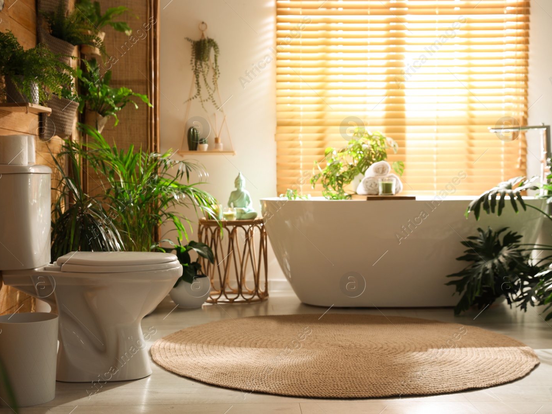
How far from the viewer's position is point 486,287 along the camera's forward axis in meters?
3.03

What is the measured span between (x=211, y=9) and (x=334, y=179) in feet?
5.07

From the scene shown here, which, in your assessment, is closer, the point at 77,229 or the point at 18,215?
the point at 18,215

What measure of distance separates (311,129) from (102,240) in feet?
6.49

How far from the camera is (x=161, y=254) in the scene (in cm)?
209

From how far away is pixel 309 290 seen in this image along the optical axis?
3.24 metres

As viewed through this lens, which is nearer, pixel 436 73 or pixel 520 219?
pixel 520 219

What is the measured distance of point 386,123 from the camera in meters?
3.90

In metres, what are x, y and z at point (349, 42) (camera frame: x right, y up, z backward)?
(0.55, 1.23, -3.87)

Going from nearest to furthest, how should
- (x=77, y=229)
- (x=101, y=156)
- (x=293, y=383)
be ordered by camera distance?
1. (x=293, y=383)
2. (x=77, y=229)
3. (x=101, y=156)

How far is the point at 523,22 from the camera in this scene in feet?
12.9

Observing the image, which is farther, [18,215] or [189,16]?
[189,16]

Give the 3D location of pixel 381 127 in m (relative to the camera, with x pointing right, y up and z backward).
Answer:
(0.79, 0.60, -3.90)

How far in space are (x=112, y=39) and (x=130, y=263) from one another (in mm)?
1991

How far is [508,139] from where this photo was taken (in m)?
3.92

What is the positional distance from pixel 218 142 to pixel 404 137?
139 centimetres

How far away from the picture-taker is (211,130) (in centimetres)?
382

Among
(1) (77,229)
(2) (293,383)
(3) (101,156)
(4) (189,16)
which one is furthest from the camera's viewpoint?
(4) (189,16)

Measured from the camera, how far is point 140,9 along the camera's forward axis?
3.42 m

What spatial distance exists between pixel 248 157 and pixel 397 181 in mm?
1095

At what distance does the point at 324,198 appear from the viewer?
3.69m

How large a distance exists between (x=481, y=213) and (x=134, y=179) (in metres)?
2.06

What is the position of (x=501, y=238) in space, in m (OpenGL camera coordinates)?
(1.37, -0.19, -3.16)
